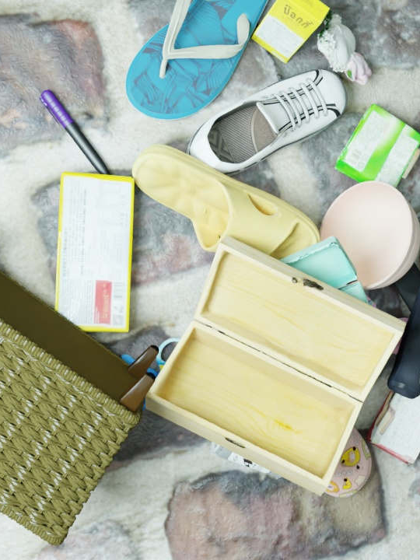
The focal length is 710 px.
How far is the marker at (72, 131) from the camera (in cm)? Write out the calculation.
Edge pixels: (43, 90), (105, 174)
Physical size across the view ≈ 13.5 cm
Apparent size = √((105 − 43)² + (174 − 90)²) = 104 px
Depth = focal length × physical size / apparent size = 710 × 13.5 / 104 = 92.2 cm
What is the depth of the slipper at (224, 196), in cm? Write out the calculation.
Edge pixels: (135, 159), (312, 244)
Physical size across the view ≈ 25.5 cm
Apparent size = √((312 − 135)² + (244 − 159)²) = 196 px
Depth = focal length × physical size / apparent size = 710 × 25.5 / 196 = 92.4 cm
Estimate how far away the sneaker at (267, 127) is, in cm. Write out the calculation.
Edge pixels: (193, 157), (342, 82)
Physical size across the view ≈ 22.4 cm
Apparent size = √((342 − 193)² + (157 − 82)²) = 167 px
Depth = focal length × physical size / apparent size = 710 × 22.4 / 167 = 95.2 cm
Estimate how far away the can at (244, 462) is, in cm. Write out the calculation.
Edge pixels: (211, 446), (277, 478)
Physical size across the view ≈ 10.0 cm
Apparent size = √((277 − 211)² + (478 − 446)²) = 73 px
Depth = focal length × physical size / apparent size = 710 × 10.0 / 73 = 97.3 cm
